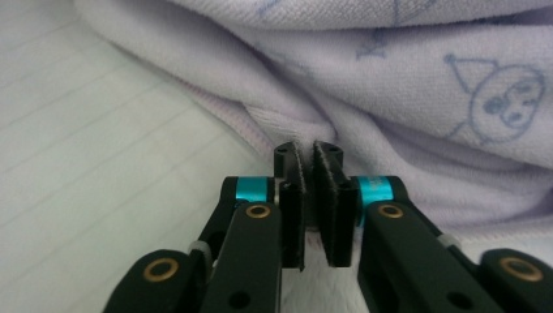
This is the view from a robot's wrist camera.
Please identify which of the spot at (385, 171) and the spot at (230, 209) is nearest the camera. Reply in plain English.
Between the spot at (385, 171) and the spot at (230, 209), the one closer to the camera is the spot at (230, 209).
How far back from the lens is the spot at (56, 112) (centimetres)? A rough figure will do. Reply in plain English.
The spot at (56, 112) lies at roughly 12cm from the camera.
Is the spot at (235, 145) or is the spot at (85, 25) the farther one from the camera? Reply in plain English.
Looking at the spot at (235, 145) and the spot at (85, 25), the one further back is the spot at (85, 25).
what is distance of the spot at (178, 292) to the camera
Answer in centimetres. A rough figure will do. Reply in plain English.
In camera coordinates, the spot at (178, 292) has a depth of 5cm.
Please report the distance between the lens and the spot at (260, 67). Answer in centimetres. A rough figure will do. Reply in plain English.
The estimated depth of the spot at (260, 67) from the camera is 11cm.
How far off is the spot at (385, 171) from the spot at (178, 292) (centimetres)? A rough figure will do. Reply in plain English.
The distance separating the spot at (178, 292) and the spot at (385, 171) is roughly 7cm.
